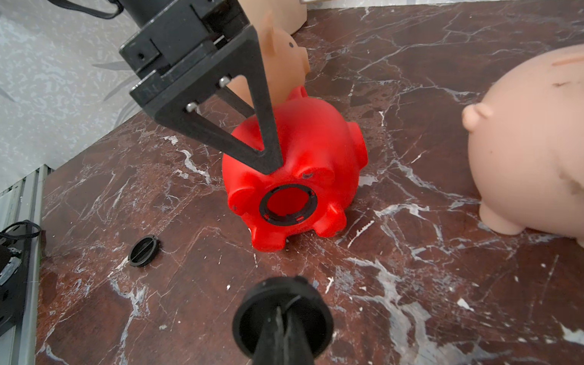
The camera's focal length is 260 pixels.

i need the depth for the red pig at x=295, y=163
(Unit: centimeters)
17.7
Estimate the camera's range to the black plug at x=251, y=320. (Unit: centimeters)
9.3
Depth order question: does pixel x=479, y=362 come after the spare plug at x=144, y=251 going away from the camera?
No
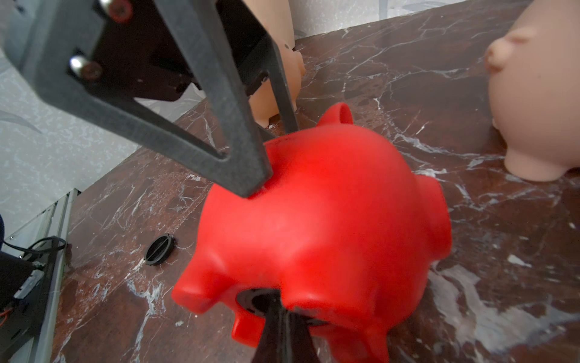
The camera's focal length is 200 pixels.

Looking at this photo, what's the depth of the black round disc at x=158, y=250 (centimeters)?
23.1
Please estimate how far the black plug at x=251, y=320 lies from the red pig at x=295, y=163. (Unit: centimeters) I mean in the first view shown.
10.4
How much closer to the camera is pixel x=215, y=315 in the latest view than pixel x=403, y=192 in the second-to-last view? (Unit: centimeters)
7.6
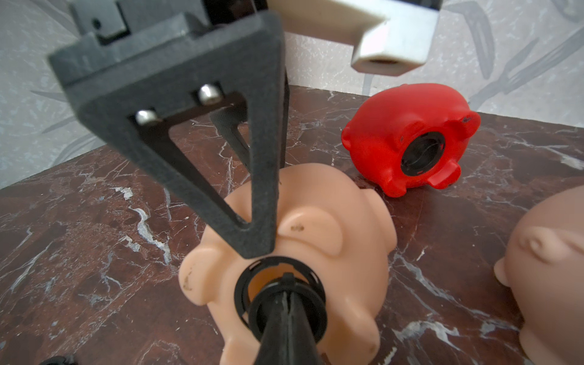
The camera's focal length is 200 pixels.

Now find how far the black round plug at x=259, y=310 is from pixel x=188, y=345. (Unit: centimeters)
10.8
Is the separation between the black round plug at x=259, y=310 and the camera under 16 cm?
Yes
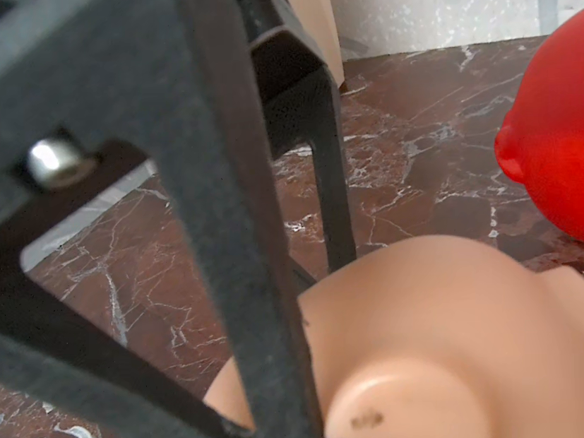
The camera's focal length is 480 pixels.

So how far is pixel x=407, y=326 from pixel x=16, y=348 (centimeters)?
6.4
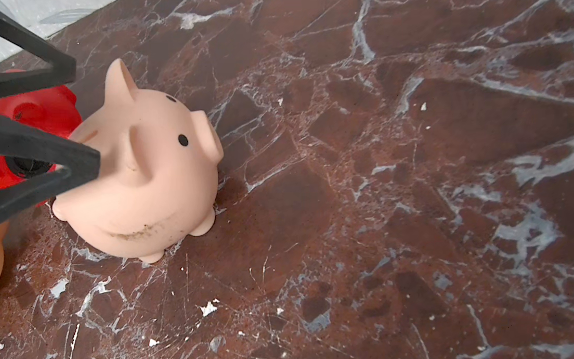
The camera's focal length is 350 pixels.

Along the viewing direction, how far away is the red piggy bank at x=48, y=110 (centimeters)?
28.6
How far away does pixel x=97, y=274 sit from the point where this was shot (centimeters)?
27.7
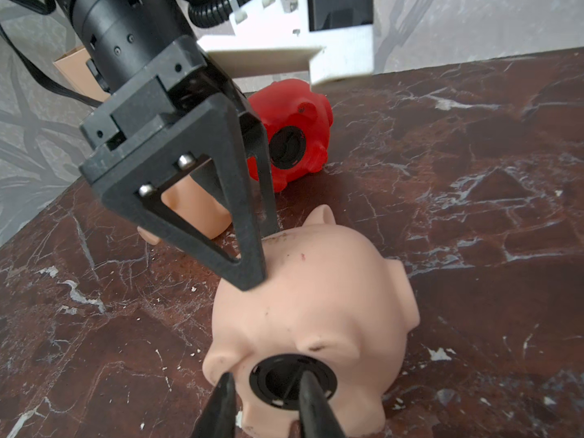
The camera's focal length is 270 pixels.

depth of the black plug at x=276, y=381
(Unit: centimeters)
12.7
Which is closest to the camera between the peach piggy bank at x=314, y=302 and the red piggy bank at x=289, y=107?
peach piggy bank
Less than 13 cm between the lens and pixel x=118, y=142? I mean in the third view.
Yes
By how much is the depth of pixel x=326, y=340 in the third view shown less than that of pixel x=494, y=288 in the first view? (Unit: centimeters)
7.2
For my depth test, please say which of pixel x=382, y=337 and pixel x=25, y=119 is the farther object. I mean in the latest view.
pixel x=25, y=119
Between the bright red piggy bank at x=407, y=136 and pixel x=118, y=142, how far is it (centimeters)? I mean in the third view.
19.5
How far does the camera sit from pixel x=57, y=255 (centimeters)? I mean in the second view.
31.8
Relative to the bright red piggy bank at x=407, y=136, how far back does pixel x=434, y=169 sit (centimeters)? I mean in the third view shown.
3.0
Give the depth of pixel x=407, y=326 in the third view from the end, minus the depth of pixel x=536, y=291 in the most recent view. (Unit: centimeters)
-11.2
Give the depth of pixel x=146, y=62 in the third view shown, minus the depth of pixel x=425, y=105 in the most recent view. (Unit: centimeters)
-32.1
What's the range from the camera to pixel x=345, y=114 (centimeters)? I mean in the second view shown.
12.2
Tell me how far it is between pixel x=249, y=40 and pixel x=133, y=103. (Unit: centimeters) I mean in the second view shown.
8.8
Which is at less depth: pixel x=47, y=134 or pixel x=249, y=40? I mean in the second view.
pixel x=249, y=40
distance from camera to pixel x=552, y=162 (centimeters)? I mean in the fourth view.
18.1
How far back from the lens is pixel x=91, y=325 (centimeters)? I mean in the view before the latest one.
25.7
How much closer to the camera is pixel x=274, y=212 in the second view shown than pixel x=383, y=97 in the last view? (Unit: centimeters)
34.7
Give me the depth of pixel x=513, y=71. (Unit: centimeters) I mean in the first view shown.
16.2
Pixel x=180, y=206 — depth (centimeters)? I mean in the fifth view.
21.2
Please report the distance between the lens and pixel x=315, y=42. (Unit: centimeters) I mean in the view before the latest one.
32.1
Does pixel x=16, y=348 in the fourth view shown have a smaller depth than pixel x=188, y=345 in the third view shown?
Yes
